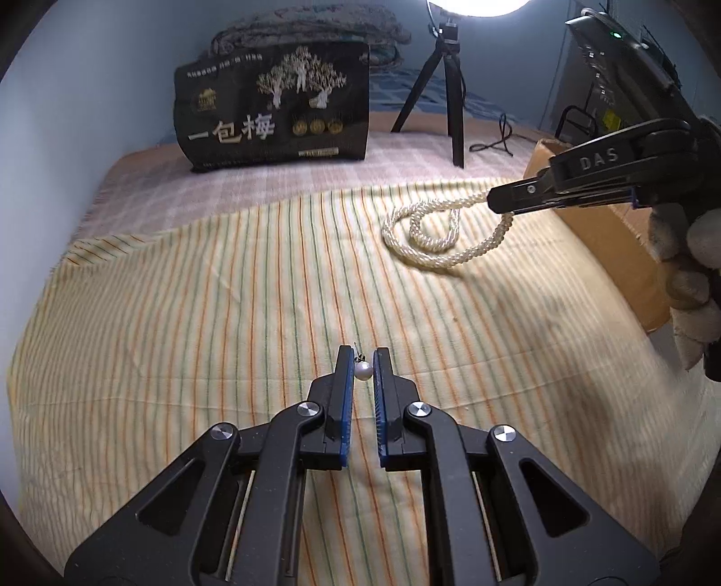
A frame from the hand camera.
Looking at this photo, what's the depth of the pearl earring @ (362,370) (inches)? 4.7 inches.
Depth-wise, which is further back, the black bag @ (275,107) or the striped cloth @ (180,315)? The black bag.
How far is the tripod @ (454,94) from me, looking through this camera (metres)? 0.284 metres.
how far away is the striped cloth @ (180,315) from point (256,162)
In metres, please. 0.217 metres.
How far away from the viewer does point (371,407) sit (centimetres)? 13.9 centimetres.
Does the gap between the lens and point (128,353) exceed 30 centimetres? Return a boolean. False
